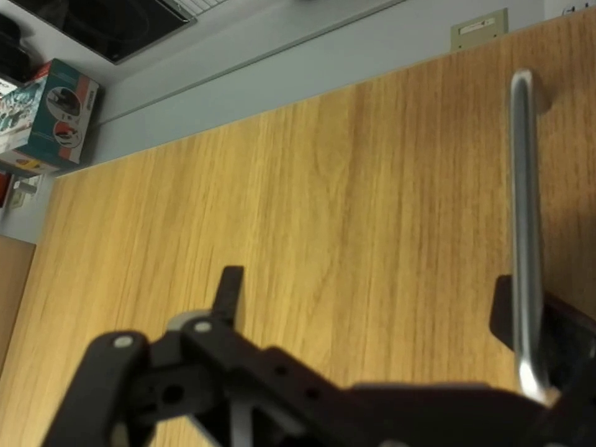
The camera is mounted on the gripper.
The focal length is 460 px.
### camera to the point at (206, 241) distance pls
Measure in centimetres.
It's roughly 26.8 centimetres from the lens.

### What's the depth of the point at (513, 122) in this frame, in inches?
It's about 5.9 inches away.

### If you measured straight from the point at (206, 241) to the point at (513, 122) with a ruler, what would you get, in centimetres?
Straight line: 17.6 centimetres.

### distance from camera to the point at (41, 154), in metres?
1.090 metres or so.

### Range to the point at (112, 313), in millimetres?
About 305 millimetres.

